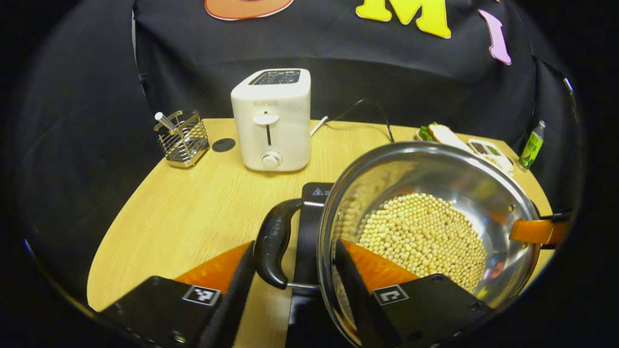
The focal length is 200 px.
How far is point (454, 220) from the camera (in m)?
0.179
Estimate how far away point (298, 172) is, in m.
0.334
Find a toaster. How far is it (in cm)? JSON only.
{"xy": [270, 96], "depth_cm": 23.9}
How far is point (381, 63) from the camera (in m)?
0.448
